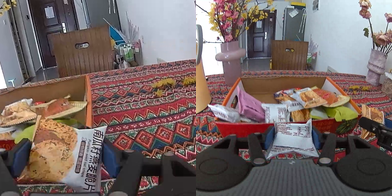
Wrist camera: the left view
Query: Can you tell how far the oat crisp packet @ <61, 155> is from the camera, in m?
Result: Maybe 0.118 m.
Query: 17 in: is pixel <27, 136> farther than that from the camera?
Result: no
